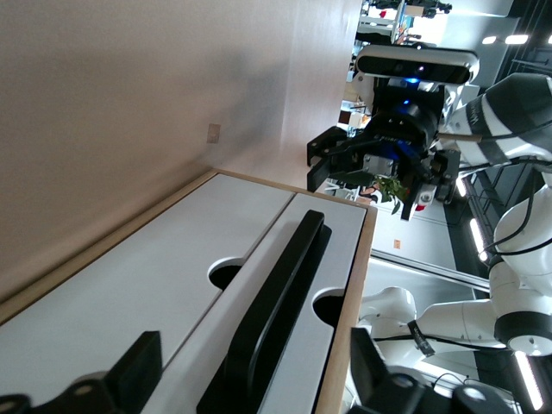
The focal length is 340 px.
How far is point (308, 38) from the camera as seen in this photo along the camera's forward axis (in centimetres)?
68.3

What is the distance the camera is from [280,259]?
224mm

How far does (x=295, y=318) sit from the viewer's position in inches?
8.47

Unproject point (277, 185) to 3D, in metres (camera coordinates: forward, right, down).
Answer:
(0.397, -0.002, -0.030)

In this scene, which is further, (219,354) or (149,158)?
(149,158)

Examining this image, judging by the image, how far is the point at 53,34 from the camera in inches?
7.52

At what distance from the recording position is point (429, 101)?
14.22 inches

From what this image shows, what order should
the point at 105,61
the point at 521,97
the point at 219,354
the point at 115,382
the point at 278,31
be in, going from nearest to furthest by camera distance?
the point at 115,382, the point at 219,354, the point at 105,61, the point at 521,97, the point at 278,31

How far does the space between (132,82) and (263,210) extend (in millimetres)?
163

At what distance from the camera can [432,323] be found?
0.74m

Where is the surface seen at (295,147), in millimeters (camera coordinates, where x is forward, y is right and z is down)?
(815, 41, -155)

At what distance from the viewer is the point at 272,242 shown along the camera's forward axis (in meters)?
0.29

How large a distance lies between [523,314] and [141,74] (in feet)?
2.17

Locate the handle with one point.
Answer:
[276, 319]

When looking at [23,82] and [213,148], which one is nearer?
[23,82]

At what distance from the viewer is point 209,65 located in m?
0.36

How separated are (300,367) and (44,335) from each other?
150mm

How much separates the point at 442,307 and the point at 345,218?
1.835 ft
